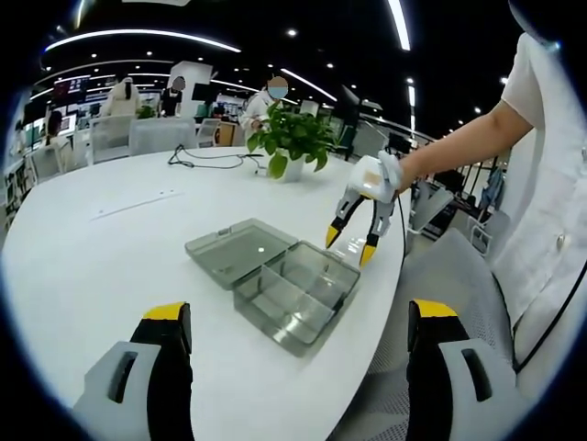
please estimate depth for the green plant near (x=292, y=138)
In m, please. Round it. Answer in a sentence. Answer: The distance from the camera to the green plant near (x=292, y=138) is 0.65 m.
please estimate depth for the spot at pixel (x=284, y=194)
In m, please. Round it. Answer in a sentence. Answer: The distance from the camera to the spot at pixel (x=284, y=194) is 0.62 m.
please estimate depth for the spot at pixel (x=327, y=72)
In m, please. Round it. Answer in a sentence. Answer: The distance from the camera to the spot at pixel (x=327, y=72) is 3.70 m.
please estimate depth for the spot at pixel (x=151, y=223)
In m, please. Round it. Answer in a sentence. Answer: The distance from the camera to the spot at pixel (x=151, y=223) is 0.32 m.
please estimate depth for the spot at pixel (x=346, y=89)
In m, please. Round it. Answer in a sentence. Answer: The distance from the camera to the spot at pixel (x=346, y=89) is 1.60 m.
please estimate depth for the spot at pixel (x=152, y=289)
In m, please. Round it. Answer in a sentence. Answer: The distance from the camera to the spot at pixel (x=152, y=289) is 0.20 m.
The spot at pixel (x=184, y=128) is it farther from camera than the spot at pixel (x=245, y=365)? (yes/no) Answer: yes
